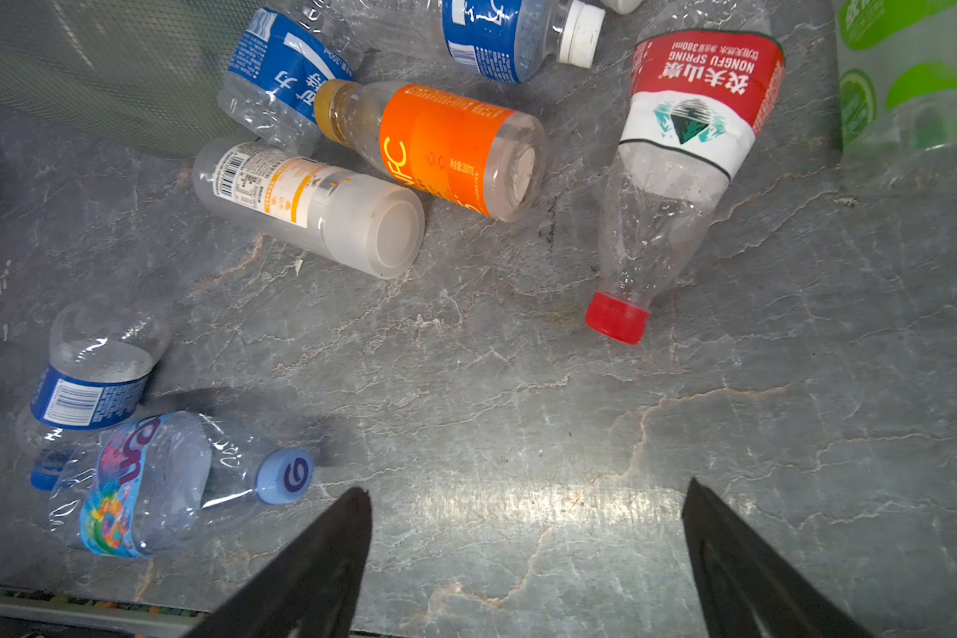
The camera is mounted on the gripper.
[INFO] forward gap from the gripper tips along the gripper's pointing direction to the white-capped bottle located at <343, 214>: 6.1 in
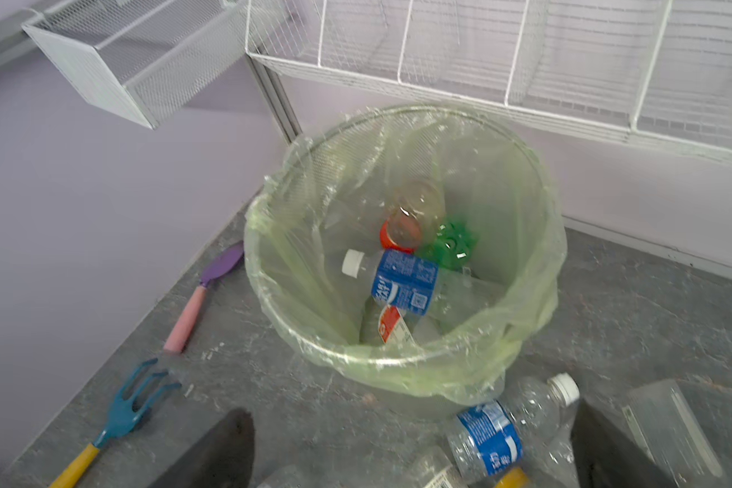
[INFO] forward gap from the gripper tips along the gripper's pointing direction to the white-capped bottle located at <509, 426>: 8.2 in
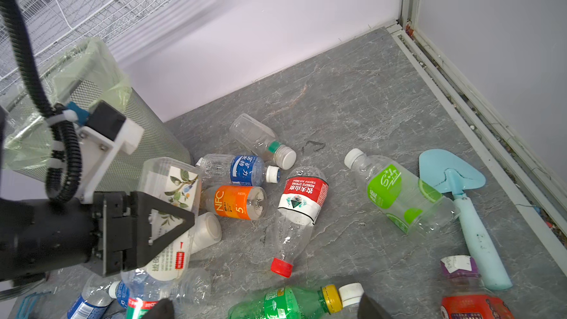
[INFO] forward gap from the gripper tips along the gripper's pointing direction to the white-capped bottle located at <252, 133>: 15.3 in
